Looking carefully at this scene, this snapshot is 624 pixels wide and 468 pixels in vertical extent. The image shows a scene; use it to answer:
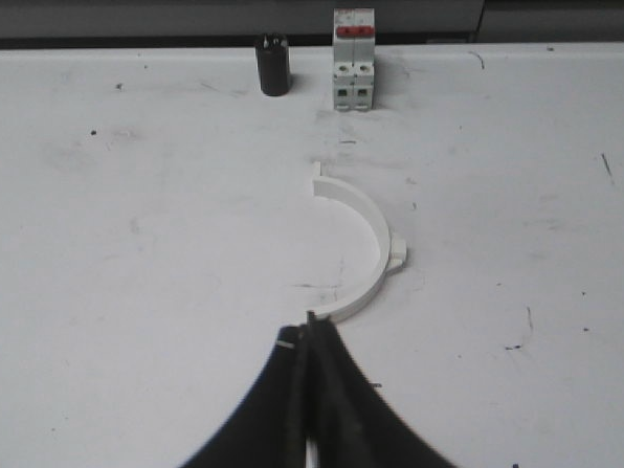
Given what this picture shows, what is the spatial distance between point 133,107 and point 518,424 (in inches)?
16.27

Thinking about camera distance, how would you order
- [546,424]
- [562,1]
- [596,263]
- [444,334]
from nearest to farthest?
[546,424] → [444,334] → [596,263] → [562,1]

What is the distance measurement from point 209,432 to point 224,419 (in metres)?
0.012

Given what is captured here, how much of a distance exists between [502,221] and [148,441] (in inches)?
11.49

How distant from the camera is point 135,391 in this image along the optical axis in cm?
33.8

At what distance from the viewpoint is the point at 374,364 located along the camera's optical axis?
1.118 ft

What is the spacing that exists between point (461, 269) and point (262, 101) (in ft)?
0.796

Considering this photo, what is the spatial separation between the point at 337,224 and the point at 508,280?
130 millimetres

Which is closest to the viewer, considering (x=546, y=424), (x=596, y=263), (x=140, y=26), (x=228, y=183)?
(x=546, y=424)

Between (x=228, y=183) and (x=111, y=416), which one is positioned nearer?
(x=111, y=416)

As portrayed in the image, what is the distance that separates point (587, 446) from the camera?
30.9 centimetres

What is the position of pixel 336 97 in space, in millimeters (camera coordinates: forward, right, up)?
(460, 22, 122)

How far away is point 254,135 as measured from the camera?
0.461 m

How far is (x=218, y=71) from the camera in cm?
51.2

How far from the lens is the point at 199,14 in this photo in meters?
0.509

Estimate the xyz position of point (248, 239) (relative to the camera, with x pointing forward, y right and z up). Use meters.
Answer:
(0.400, -0.049, -0.004)

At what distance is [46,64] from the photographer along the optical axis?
0.530 m

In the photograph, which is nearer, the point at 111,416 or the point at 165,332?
the point at 111,416

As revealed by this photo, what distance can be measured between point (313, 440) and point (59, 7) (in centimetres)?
55.0

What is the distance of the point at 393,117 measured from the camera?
0.465 m

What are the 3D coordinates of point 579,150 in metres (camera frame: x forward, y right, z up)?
(0.434, 0.221, 0.069)

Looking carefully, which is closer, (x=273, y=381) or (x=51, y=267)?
(x=273, y=381)

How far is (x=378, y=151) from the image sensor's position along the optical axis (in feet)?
1.456
